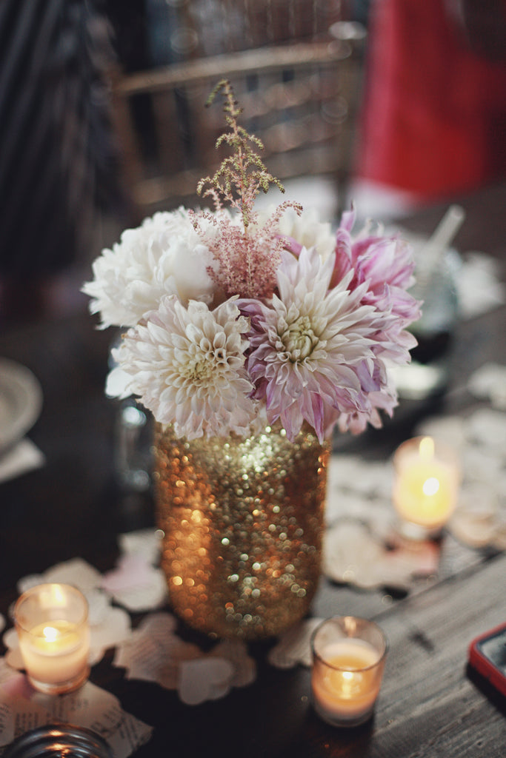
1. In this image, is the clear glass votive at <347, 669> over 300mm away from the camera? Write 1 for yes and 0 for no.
1
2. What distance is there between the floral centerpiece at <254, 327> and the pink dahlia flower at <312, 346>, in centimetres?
Close to 3.5cm.
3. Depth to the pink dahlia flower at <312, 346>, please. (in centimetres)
Looks like 58.0cm.
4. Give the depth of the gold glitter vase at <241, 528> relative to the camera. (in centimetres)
That's 65.6cm.
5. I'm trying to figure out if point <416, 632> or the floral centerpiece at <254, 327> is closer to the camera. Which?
Pretty sure it's the floral centerpiece at <254, 327>.
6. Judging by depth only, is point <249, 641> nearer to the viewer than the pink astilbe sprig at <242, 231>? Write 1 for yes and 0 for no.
0
